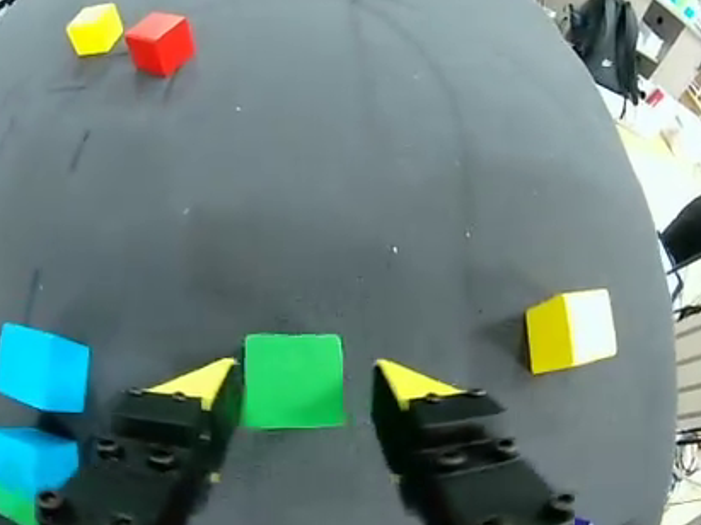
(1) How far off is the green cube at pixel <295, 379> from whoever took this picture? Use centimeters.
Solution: 10.7 cm
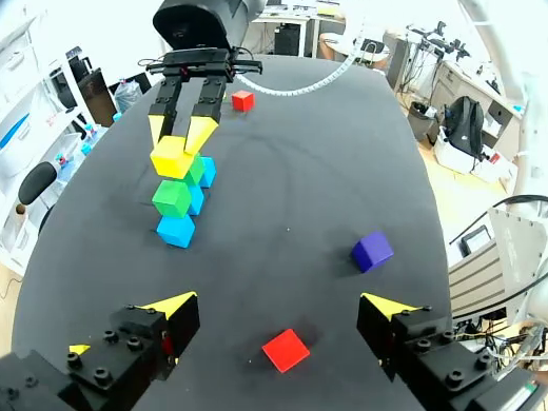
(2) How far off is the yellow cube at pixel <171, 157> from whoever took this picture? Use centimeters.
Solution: 18.5 cm
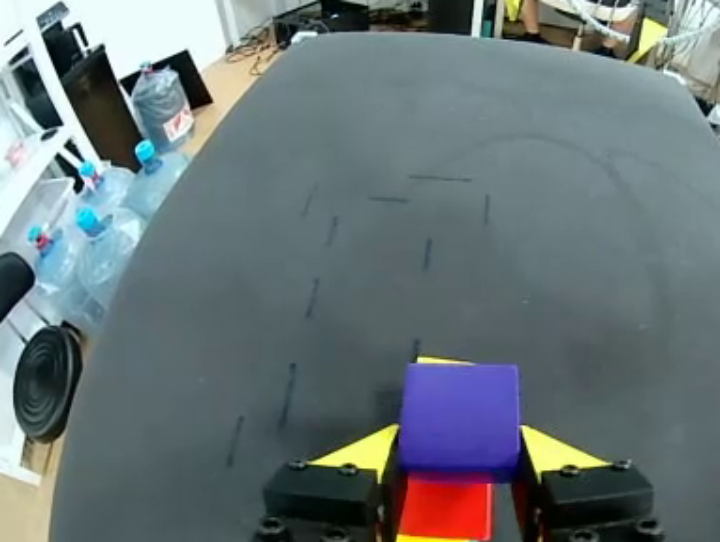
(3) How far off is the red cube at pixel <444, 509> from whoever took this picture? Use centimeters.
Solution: 12.6 cm
